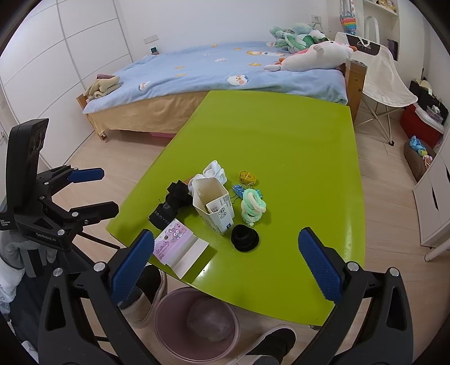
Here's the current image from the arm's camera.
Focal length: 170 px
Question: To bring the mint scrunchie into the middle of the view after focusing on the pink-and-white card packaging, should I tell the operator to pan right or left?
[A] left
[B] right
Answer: B

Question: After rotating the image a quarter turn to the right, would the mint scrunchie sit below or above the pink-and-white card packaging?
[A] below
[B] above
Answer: A

